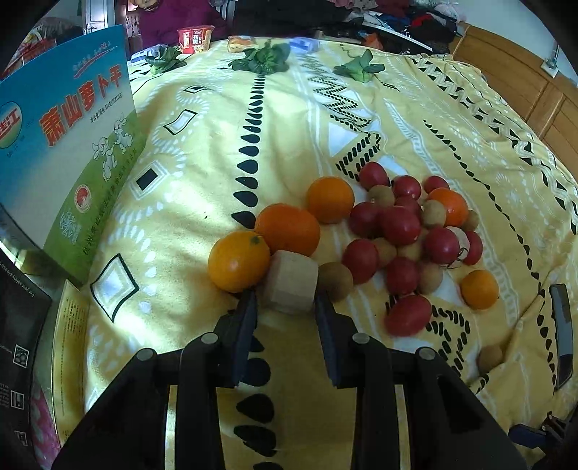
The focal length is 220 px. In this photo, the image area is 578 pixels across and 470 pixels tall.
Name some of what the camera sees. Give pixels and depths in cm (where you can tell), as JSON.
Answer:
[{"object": "yellow patterned bedspread", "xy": [202, 181], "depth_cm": 16.0}, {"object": "tan cut chunk", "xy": [291, 282], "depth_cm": 10.8}, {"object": "lone small orange", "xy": [479, 289]}, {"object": "blue-and-green printed box", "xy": [69, 145]}, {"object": "yellow-orange citrus fruit", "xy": [239, 261], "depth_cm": 10.6}]

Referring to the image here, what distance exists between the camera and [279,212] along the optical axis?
0.429ft

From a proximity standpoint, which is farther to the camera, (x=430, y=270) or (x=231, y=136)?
(x=231, y=136)

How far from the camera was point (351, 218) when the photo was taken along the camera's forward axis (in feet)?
0.536

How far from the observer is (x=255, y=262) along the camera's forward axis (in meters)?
0.109

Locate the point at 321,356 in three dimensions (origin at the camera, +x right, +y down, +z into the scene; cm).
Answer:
(1.7, 5.9, 10.2)

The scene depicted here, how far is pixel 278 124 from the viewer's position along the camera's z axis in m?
0.221

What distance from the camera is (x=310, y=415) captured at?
7.7 cm

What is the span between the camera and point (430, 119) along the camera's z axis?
12.35 inches

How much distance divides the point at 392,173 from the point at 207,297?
196mm

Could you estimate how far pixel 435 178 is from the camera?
0.189 metres

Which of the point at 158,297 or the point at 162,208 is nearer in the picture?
the point at 158,297

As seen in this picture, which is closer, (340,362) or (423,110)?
(340,362)

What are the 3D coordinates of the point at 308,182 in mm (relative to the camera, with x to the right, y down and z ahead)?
(17, -49, 184)

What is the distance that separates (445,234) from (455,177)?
15.8cm

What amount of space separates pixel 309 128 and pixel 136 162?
0.188m

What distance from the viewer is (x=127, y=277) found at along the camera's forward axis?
0.109 meters

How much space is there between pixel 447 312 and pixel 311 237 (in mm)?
115
